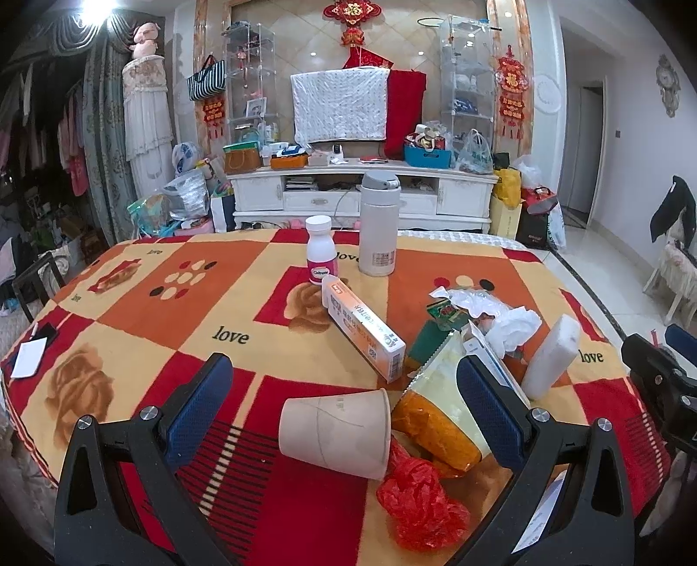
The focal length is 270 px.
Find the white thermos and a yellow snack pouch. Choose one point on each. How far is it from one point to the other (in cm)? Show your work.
White thermos: at (377, 222), depth ≈ 42.0 cm
Yellow snack pouch: at (440, 400), depth ≈ 19.2 cm
Difference in the image plane ≈ 19.5 cm
Depth difference = 42.0 − 19.2 = 22.8 cm
Total distance = √(difference in the image plane² + depth difference²) = √(19.5² + 22.8²) = 30.0 cm
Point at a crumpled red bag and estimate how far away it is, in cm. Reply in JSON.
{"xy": [417, 500], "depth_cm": 13.4}
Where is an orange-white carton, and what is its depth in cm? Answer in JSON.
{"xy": [361, 327], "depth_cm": 29.1}
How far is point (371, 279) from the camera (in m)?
0.461
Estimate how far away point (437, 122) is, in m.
1.646
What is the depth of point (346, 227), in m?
1.923
